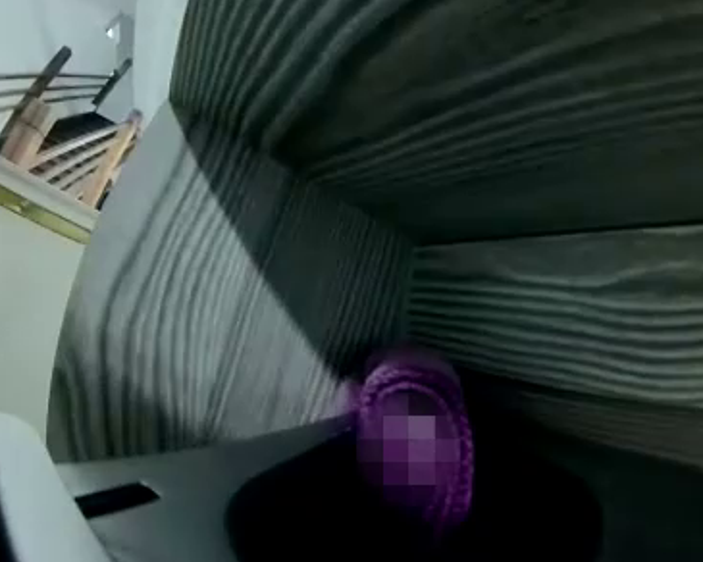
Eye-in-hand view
depth reading for the surface at (574, 276) (inches): 3.0
depth reading for the surface at (166, 318) (inches): 3.5
depth reading for the surface at (694, 353) (inches): 1.7
depth reading for the surface at (648, 343) (inches): 2.1
depth reading for the surface at (497, 264) (inches): 3.9
depth reading for the surface at (497, 52) (inches): 1.3
camera depth of the surface at (440, 66) (inches): 1.6
